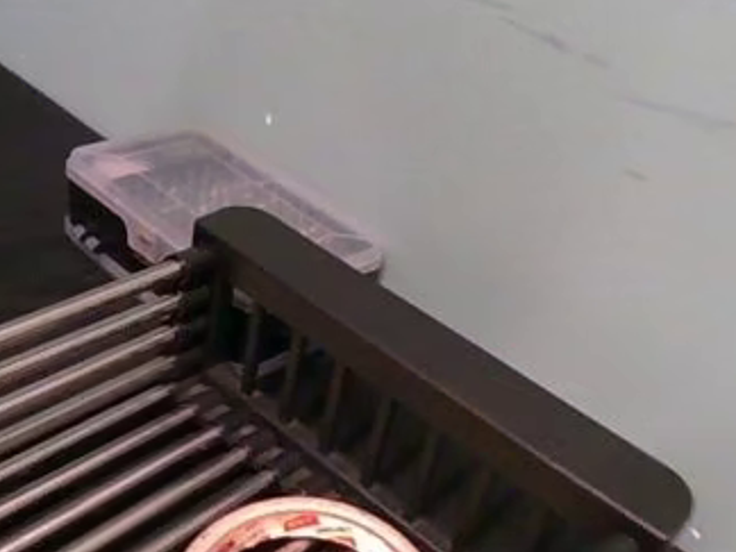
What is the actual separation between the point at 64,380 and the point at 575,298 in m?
0.208

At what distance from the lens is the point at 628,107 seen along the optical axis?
1.103 ft

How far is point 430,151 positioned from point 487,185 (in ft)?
0.113

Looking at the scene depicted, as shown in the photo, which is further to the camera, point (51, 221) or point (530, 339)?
point (51, 221)

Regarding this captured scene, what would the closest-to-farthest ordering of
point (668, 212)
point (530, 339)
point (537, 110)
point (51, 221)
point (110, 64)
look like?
point (668, 212) < point (537, 110) < point (530, 339) < point (51, 221) < point (110, 64)

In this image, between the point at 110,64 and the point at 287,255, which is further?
the point at 110,64

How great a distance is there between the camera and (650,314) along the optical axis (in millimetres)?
354

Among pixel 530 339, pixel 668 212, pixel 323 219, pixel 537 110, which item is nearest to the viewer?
pixel 668 212

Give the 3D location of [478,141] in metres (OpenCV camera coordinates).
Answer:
(0.048, -0.058, 0.391)

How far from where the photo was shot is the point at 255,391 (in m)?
0.380

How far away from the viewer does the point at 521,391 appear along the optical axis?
30.1 centimetres

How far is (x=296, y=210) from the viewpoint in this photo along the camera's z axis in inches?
18.14

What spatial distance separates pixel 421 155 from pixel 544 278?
0.269 ft

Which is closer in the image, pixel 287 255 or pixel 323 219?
pixel 287 255

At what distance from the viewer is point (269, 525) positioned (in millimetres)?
317

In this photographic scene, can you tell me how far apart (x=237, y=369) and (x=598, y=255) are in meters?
0.162

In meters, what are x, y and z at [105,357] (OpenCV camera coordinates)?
(-0.101, 0.032, 0.346)

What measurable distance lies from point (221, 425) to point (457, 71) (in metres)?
0.181

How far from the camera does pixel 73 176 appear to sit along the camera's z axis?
464mm

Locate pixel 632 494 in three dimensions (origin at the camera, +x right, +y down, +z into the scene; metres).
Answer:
(0.081, 0.067, 0.268)

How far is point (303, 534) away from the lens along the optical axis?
1.062 ft

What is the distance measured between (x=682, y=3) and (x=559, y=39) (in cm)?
5.1

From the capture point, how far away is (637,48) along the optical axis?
1.073 ft
